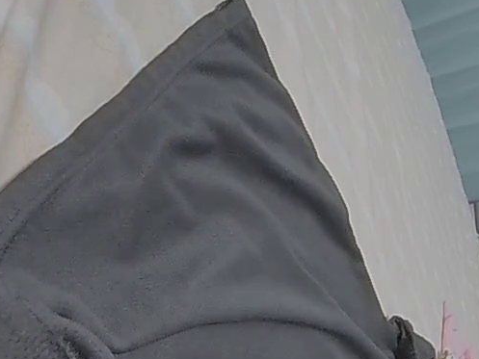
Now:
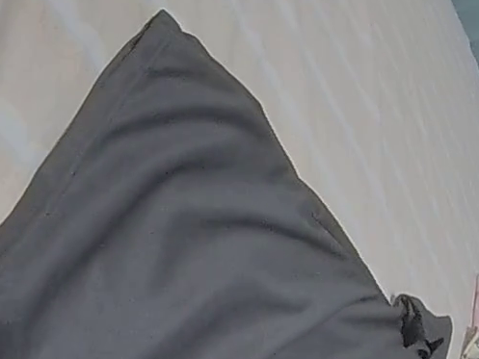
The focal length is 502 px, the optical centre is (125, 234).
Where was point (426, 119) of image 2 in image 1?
[401, 148]
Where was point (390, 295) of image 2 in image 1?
[387, 315]
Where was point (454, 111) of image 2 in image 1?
[422, 142]
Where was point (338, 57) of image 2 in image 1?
[332, 80]
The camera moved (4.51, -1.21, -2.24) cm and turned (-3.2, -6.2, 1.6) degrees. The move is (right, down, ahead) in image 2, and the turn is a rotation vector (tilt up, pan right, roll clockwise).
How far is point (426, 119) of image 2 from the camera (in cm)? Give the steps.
Match in image 1: (401, 148)
Lens distortion: too large to triangulate
Estimated depth: about 68.5 cm
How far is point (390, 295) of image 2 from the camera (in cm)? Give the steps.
Match in image 1: (387, 315)
Lens distortion: too large to triangulate
Estimated depth: about 49.7 cm
